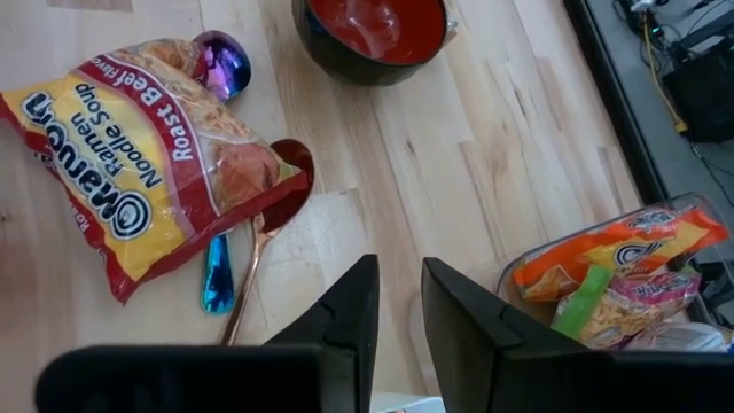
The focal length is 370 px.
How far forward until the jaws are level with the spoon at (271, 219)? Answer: 13.2 cm
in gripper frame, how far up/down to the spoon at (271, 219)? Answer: down 3.8 cm
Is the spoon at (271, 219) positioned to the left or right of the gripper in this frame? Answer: left
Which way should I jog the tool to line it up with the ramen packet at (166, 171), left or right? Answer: left
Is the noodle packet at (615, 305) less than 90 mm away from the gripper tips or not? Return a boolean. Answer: false
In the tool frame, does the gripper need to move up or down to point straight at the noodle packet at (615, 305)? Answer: down
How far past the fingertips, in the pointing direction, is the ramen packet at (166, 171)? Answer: 8.6 cm
